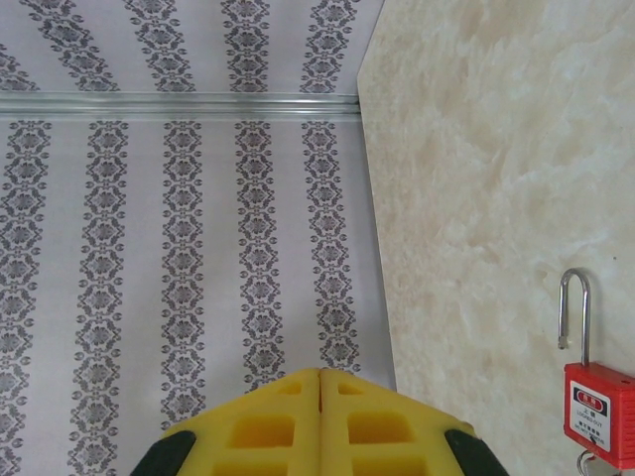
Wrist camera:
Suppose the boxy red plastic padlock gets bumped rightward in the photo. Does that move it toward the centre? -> No.
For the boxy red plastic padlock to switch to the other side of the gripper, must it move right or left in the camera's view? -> Left.
